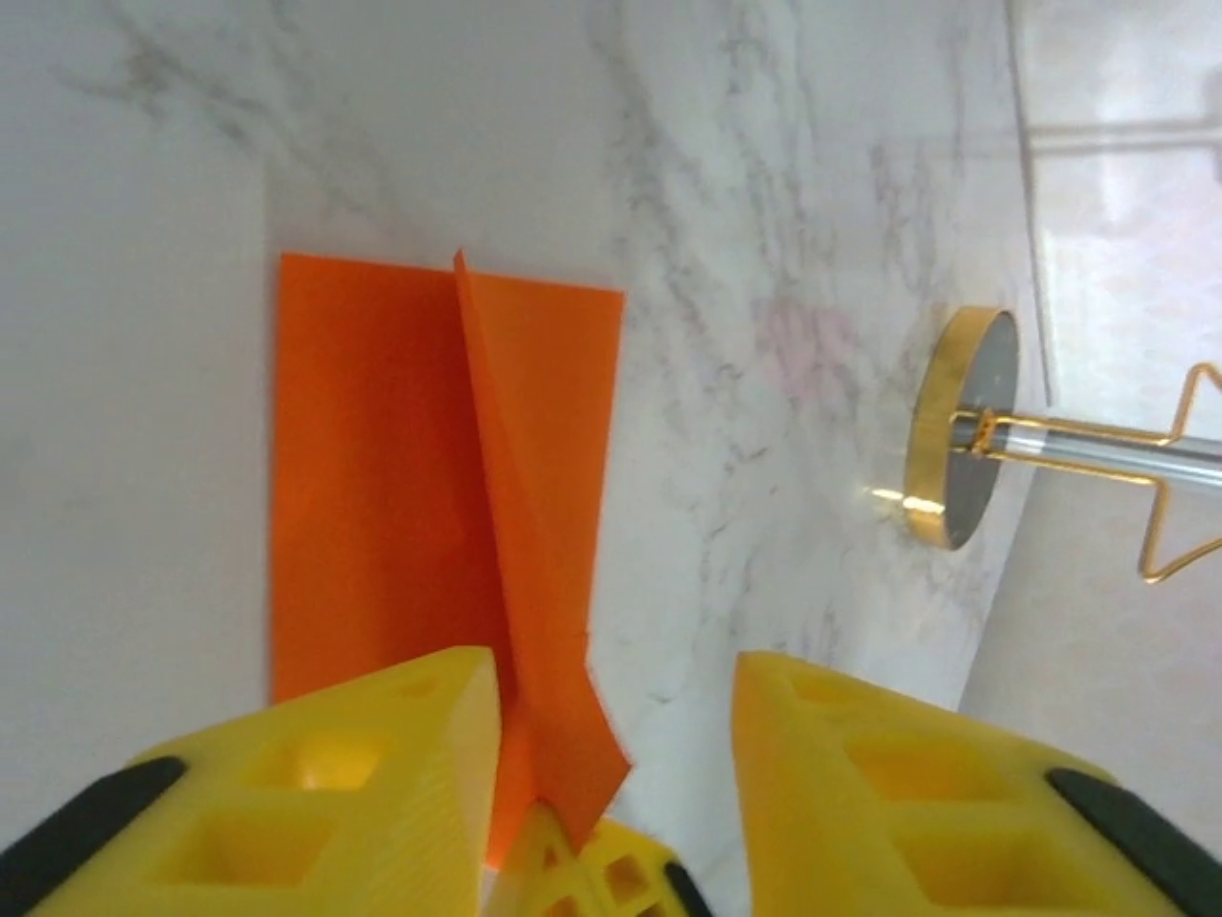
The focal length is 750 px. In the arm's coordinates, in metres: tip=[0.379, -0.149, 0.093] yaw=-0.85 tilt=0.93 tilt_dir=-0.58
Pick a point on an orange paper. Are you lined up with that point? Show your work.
Orange paper: at (443, 400)
Where the gripper would land if lowered vertically: (286, 530)
Error right in the image ≈ 0.039 m
Error up in the image ≈ 0.019 m
Image right, in the arm's axes = (cos(yaw), sin(yaw)) = (cos(-0.85), sin(-0.85)) = (0.660, -0.751)
Image up, in the arm's axes = (-sin(yaw), cos(yaw)) = (0.751, 0.660)
Move = error right × image right + error up × image up = 0.039 × (0.660, -0.751) + 0.019 × (0.751, 0.660) = (0.040, -0.017) m
New position = tip + move = (0.379, -0.149) + (0.040, -0.017) = (0.419, -0.166) m
Length of the move = √(0.040² + (-0.017)²) = 0.043 m
Lined up (within 0.02 m)? 0.043 ≥ 0.02, so no
